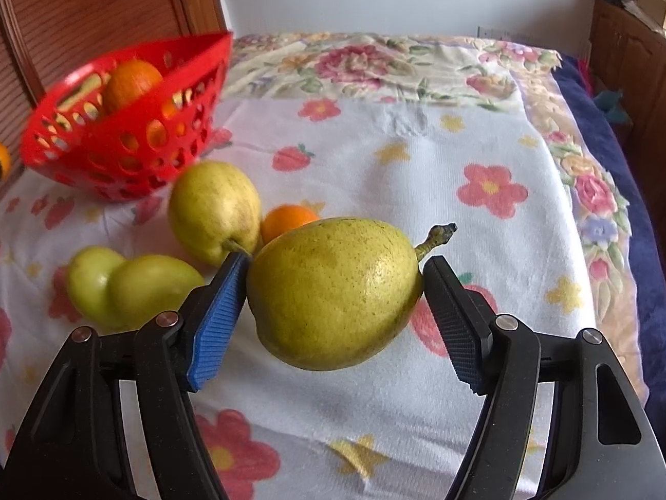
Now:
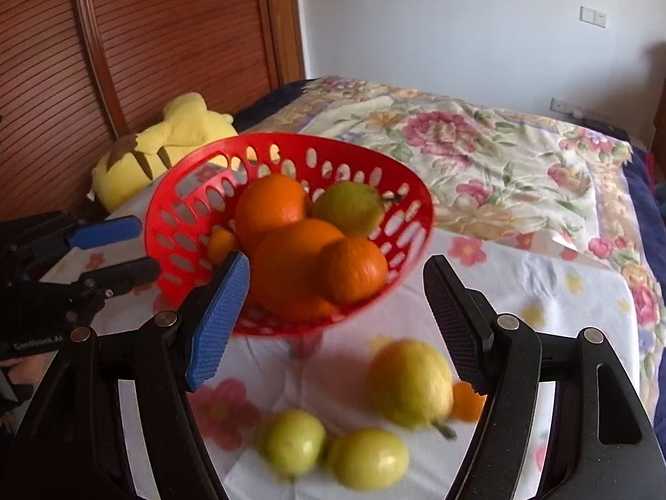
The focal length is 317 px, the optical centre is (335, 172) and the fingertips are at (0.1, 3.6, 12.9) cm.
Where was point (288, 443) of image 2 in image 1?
[80, 272]
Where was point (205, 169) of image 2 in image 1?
[82, 88]
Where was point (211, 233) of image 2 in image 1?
[87, 137]
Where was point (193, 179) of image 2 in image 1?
[71, 97]
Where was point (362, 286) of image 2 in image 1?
[129, 96]
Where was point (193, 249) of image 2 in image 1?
[69, 150]
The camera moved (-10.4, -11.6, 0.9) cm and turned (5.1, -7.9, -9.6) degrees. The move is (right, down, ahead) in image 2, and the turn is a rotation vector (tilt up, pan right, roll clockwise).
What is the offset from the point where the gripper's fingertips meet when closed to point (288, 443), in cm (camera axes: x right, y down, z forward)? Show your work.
Match in image 1: (80, 272)
Lens distortion: too large to triangulate
Estimated depth ≈ 13.3 cm
Right of the camera ≈ -2.8 cm
Down from the camera ≈ 15.8 cm
From the fingertips = (right, down, depth) − fingertips = (-2.8, 15.8, 13.3) − (0.1, 3.6, 12.9) = (-2.9, 12.2, 0.4) cm
Between the fingers? no
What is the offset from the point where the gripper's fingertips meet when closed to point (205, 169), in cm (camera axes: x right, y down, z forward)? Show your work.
Match in image 1: (82, 88)
Lens distortion: too large to triangulate
Estimated depth ≈ 31.3 cm
Right of the camera ≈ -13.7 cm
Down from the camera ≈ -0.4 cm
From the fingertips = (right, down, depth) − fingertips = (-13.7, -0.4, 31.3) − (0.1, 3.6, 12.9) = (-13.8, -4.0, 18.4) cm
Between the fingers? no
